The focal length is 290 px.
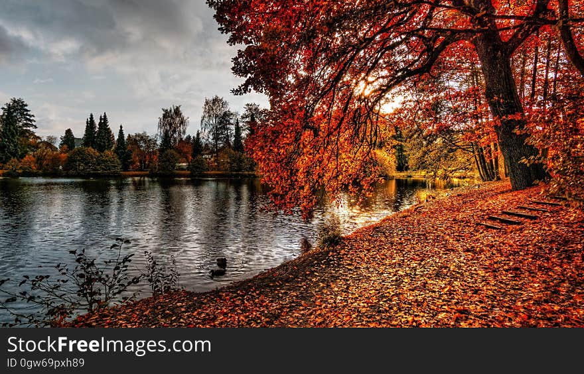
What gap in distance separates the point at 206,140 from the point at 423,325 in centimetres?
7341

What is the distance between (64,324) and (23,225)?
51.7ft

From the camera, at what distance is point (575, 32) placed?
434 inches

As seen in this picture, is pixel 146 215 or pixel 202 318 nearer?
pixel 202 318

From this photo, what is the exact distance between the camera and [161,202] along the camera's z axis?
27.9 m

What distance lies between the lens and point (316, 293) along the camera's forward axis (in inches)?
259

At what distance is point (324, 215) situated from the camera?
21.3m

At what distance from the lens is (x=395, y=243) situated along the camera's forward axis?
378 inches

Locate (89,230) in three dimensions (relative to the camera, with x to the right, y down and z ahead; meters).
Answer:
(-11.82, 2.53, 17.08)

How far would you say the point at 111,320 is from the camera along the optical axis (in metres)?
6.47

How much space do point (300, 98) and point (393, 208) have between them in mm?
18665

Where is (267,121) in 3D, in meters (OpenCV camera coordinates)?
(-0.67, -1.77, 7.91)

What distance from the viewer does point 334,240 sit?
10.5 m

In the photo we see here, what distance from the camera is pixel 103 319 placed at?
6.57 meters

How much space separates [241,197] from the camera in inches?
1268

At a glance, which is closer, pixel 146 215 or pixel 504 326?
pixel 504 326

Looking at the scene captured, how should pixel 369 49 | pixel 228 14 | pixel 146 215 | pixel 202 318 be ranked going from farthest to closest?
1. pixel 146 215
2. pixel 369 49
3. pixel 228 14
4. pixel 202 318

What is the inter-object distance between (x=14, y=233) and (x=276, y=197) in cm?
1635

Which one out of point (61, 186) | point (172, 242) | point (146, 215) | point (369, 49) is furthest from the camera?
point (61, 186)

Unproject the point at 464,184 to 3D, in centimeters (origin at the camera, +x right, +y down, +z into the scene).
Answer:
(1649, -22, 2794)

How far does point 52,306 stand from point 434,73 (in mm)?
18637

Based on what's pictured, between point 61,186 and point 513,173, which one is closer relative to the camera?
point 513,173

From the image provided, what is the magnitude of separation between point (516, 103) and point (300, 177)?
26.4ft
